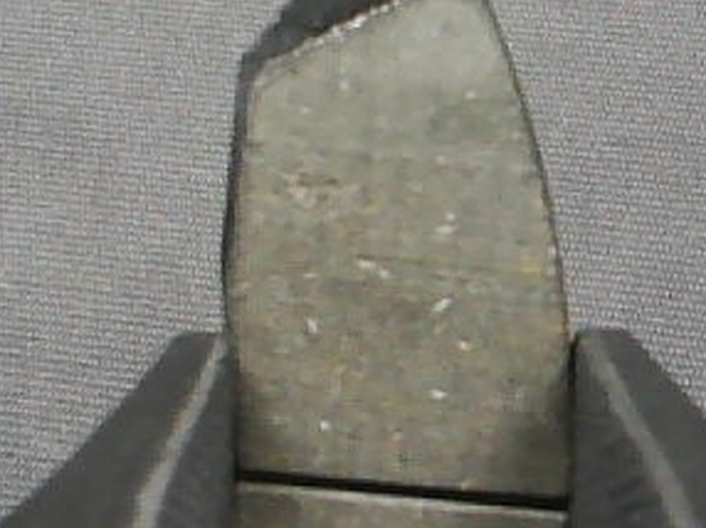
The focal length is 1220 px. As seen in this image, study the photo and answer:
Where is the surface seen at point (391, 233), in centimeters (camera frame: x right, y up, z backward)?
(0.4, 0.3, -11.7)

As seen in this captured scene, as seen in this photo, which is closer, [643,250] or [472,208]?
[472,208]

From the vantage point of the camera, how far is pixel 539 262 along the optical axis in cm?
11.7

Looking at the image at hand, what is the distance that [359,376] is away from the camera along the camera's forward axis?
4.73 inches

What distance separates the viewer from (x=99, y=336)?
329mm

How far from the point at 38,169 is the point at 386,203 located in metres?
0.251

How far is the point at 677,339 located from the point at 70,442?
0.156m

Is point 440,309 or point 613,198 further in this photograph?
point 613,198

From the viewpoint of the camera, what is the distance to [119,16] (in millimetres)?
364

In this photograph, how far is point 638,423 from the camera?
0.098m

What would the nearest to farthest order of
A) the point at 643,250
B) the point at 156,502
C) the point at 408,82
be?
the point at 156,502
the point at 408,82
the point at 643,250

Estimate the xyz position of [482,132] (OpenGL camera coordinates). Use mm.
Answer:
(12, 12, -114)

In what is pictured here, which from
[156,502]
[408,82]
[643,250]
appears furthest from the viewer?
[643,250]

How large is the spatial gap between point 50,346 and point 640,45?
181 mm

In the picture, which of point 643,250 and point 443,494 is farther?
point 643,250

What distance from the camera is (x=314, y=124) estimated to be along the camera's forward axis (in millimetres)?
115

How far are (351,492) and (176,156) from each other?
0.763 feet

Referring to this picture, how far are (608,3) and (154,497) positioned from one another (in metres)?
0.285

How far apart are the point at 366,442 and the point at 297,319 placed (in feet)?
0.045

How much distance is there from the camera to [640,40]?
0.340m

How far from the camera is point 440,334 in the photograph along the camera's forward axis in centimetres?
11.9

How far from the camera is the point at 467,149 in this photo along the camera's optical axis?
11.5 cm

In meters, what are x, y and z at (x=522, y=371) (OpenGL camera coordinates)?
(0.016, -0.010, -0.119)
